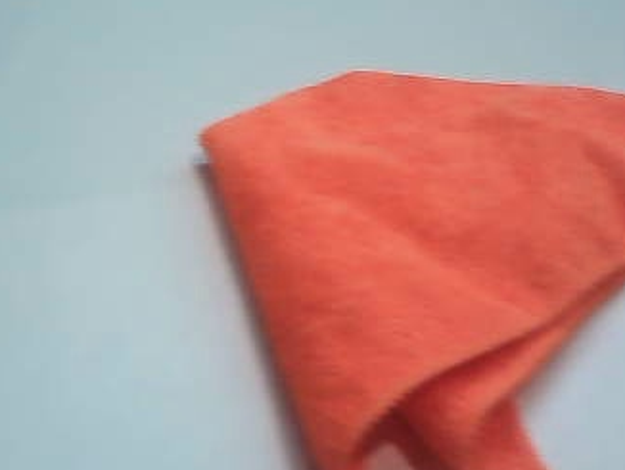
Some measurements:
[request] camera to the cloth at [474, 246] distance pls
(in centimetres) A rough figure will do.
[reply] Measured from the camera, the cloth at [474, 246] is 29 centimetres away.
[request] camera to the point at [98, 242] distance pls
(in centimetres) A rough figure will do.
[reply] From the lens, the point at [98, 242] is about 30 centimetres away.
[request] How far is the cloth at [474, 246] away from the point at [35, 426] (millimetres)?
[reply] distance from the cloth at [474, 246] to the point at [35, 426] is roughly 150 millimetres
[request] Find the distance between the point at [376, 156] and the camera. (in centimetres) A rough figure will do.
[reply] In camera coordinates, the point at [376, 156] has a depth of 32 centimetres.
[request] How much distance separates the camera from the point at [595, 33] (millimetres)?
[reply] The point at [595, 33] has a depth from the camera of 479 millimetres.
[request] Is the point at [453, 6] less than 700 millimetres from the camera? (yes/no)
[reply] yes
